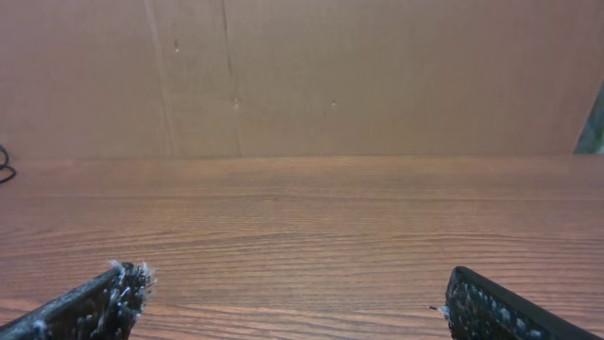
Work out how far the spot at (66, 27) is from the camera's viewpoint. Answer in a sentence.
The range from the camera to the spot at (66, 27) is 22 in.
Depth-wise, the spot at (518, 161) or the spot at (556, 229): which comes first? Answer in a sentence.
Checking the spot at (518, 161) against the spot at (556, 229), the one with less depth is the spot at (556, 229).
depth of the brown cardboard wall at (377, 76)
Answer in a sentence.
The brown cardboard wall at (377, 76) appears at a camera distance of 22 in.
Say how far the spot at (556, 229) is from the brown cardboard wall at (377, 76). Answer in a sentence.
Going straight from the spot at (556, 229) to the brown cardboard wall at (377, 76) covers 14 in.
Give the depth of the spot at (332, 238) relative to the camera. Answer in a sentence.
Seen from the camera, the spot at (332, 238) lies at a depth of 16 in.
